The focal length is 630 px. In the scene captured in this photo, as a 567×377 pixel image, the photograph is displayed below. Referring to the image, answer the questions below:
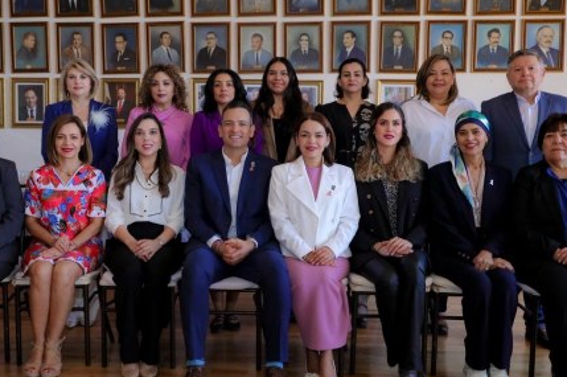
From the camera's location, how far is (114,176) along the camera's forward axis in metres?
3.43

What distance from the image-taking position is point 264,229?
3.37 meters

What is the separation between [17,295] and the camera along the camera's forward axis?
10.9 feet

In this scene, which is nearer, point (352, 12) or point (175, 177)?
point (175, 177)

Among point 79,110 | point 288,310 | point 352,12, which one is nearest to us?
point 288,310

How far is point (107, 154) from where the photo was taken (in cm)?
402

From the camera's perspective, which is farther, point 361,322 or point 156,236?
point 361,322

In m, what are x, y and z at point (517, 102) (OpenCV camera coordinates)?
(1.39, -0.51, 3.80)

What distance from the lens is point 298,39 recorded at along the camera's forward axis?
18.5ft

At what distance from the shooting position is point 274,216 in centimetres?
333

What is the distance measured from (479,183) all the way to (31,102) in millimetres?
4176

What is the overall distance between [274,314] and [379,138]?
3.61 ft

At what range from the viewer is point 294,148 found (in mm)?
3575

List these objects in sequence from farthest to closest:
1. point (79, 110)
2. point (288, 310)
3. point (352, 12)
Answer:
point (352, 12) → point (79, 110) → point (288, 310)

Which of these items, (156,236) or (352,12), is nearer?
(156,236)

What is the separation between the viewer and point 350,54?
566 cm

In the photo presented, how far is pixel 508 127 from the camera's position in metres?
3.78

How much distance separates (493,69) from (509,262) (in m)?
2.82

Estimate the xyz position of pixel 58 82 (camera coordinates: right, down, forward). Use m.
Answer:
(-2.09, -0.98, 5.74)

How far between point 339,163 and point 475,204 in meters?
0.82

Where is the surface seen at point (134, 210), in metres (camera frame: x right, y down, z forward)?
(-0.82, 0.12, 3.42)

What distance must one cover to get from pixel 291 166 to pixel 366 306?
1.22m

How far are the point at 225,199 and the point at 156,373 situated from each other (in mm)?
974
